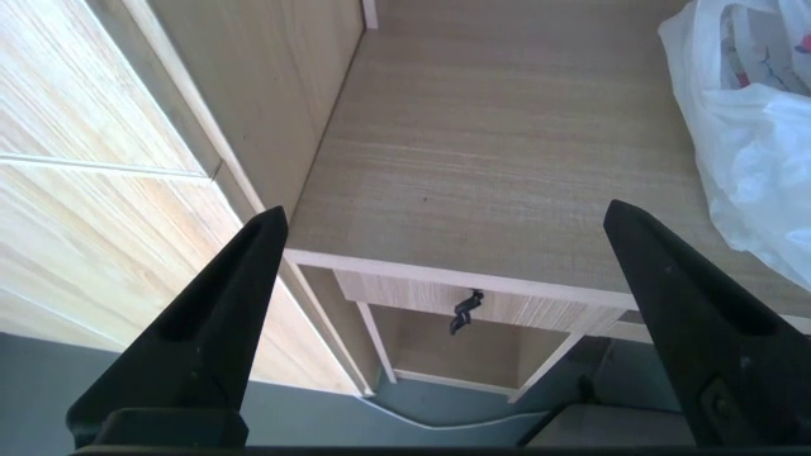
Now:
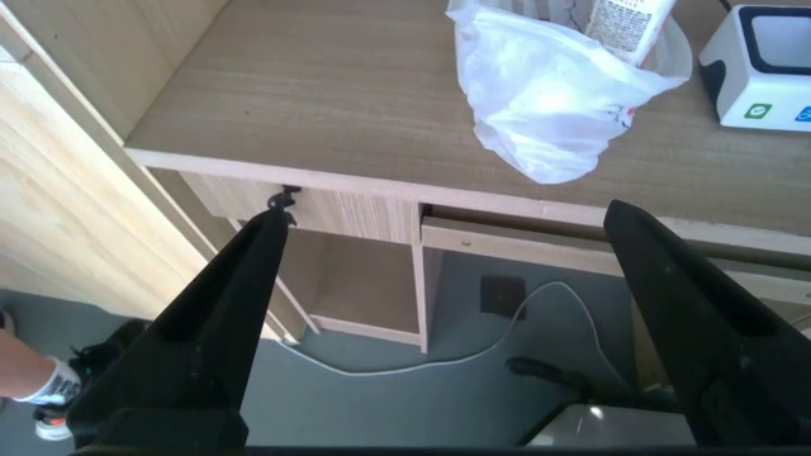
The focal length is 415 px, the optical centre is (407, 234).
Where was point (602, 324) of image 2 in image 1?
hidden
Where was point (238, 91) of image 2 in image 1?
[406, 171]
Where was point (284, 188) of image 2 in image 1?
[473, 292]
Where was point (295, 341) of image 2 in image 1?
[372, 393]
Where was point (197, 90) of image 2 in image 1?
[354, 169]
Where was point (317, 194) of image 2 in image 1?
[505, 296]
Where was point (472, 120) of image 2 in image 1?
[706, 212]
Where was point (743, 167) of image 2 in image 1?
out of view
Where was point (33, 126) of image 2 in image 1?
[187, 231]
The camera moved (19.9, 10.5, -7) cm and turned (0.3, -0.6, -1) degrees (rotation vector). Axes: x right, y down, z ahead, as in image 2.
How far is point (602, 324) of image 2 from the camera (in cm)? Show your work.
In image 1: hidden, so can't triangulate
Estimated depth ≈ 102.5 cm
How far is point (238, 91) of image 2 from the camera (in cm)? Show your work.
In image 1: (406, 171)
Lens distortion: small
Corrected for the turn = (406, 171) rotated by (-0.3, 0.6, 1) degrees = (411, 173)
Shift in x = 411 - 238 = 173 px
Pixels from centre = 411 - 407 = 4 px
Depth = (focal length · move right - pixels from centre · move ahead) / shift = (415 · 19.9 - 4 · (-7)) / 173 = (8258.5 - (-28)) / 173 = 8286.5 / 173 = 47.9 cm
